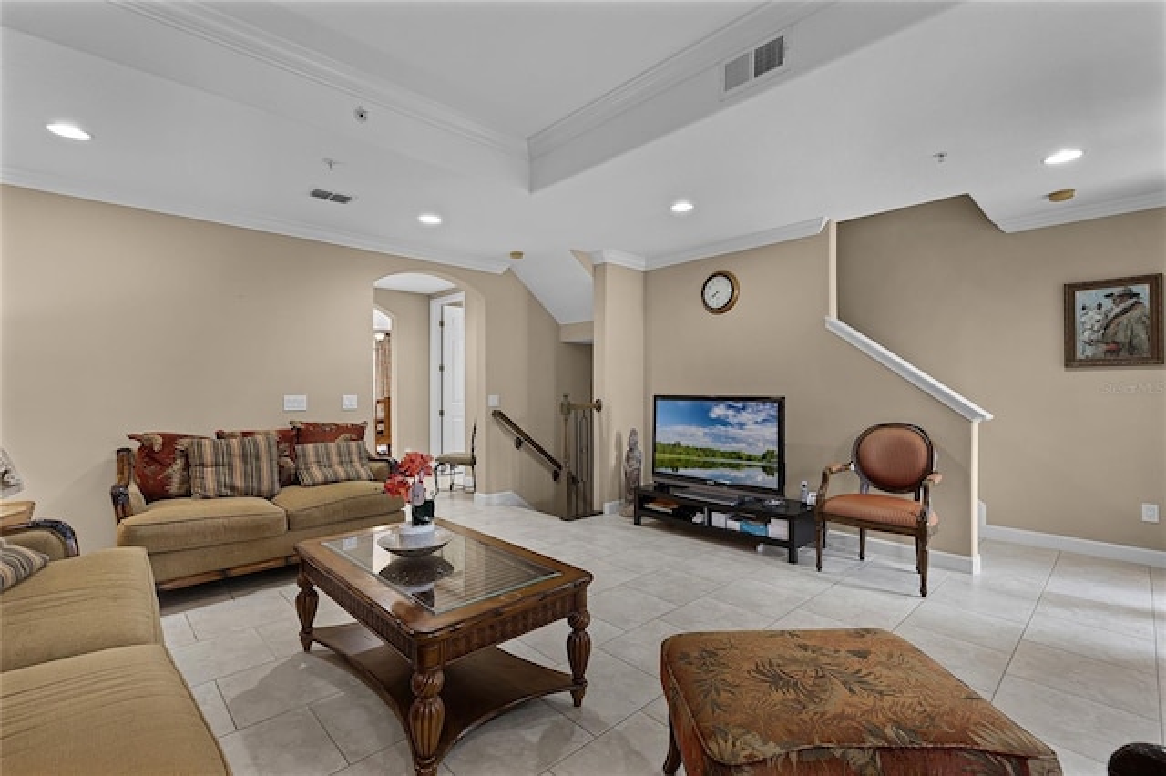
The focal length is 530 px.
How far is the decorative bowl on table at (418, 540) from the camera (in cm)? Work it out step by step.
Opposite edges: (377, 543), (452, 537)
Physical size ≈ 31.7 cm
Size in pixels = √((452 − 377)² + (543 − 537)²) = 75 px
Depth = focal length × physical size / size in pixels = 530 × 31.7 / 75 = 224.0 cm
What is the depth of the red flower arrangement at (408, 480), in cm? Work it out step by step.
Opposite edges: (418, 450), (405, 502)
Physical size ≈ 22.6 cm
Size in pixels = √((418 − 405)² + (502 − 450)²) = 54 px
Depth = focal length × physical size / size in pixels = 530 × 22.6 / 54 = 221.8 cm
